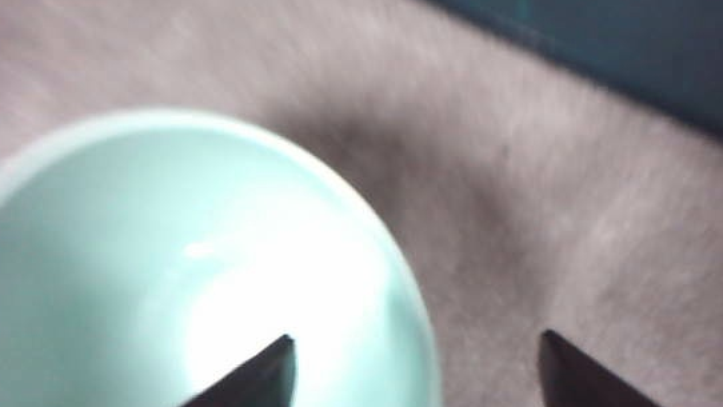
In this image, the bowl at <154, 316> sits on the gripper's left.
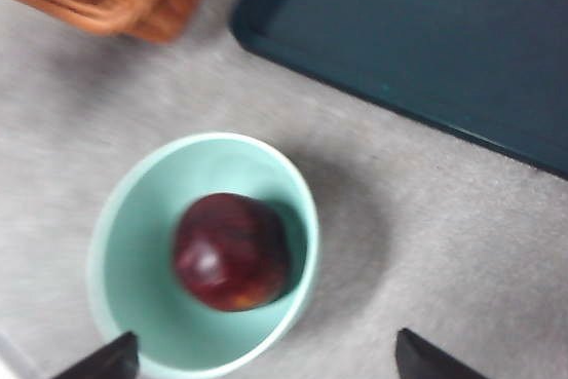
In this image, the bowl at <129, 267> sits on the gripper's left.
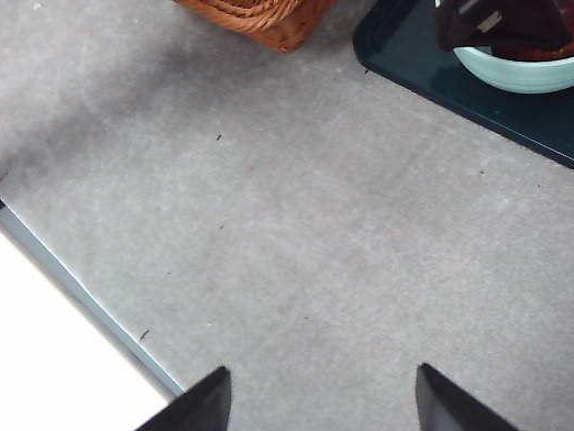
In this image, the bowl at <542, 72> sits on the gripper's right.
